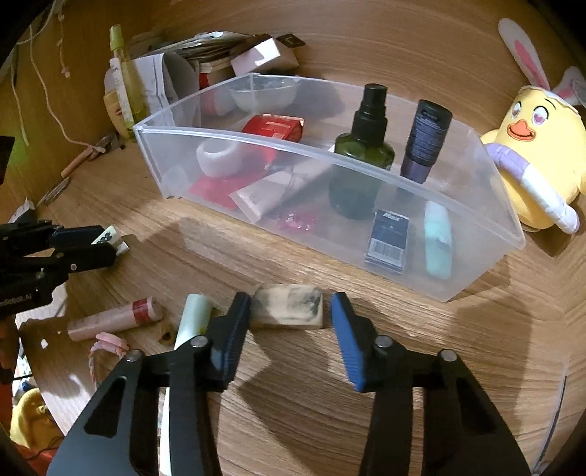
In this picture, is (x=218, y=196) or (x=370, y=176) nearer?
(x=370, y=176)

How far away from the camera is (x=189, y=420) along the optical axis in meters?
0.041

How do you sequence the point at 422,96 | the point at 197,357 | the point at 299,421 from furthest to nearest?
the point at 422,96 > the point at 299,421 > the point at 197,357

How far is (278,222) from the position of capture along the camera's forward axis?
14.6cm

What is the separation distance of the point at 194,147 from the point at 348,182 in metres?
0.094

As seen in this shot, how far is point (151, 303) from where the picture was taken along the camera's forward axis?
11.2 centimetres

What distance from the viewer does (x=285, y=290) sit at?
12.3 cm

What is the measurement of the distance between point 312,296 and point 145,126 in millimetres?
167

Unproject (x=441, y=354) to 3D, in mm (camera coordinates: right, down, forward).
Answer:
(57, 42, 63)

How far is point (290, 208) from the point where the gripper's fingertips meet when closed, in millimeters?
57

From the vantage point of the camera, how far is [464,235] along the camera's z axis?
80mm

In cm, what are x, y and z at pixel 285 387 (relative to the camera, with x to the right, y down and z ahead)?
(-0.2, 7.4, 9.9)

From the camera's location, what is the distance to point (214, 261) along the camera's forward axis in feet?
0.485

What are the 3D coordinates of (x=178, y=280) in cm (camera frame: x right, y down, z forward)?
(-7.4, 2.5, 13.8)

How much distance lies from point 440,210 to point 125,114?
0.412m

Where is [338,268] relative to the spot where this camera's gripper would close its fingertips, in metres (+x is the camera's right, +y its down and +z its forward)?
(0.031, -0.020, 0.014)

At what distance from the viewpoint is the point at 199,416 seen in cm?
4.3

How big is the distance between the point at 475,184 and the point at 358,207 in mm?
117

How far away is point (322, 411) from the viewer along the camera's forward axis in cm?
9.0

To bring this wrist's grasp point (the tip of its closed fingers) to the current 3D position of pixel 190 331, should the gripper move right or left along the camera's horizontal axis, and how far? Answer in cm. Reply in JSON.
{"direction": "left", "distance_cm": 5.2}

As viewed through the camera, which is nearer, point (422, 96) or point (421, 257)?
point (421, 257)

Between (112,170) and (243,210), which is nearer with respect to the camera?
(243,210)

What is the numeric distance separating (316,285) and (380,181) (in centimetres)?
7.5

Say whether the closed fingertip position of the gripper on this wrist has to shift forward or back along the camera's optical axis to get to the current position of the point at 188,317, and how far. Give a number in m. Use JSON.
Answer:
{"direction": "back", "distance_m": 0.021}

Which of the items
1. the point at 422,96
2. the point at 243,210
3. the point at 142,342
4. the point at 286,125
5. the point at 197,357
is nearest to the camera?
the point at 197,357

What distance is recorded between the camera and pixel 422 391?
0.091 metres

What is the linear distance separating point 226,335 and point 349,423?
0.078 metres
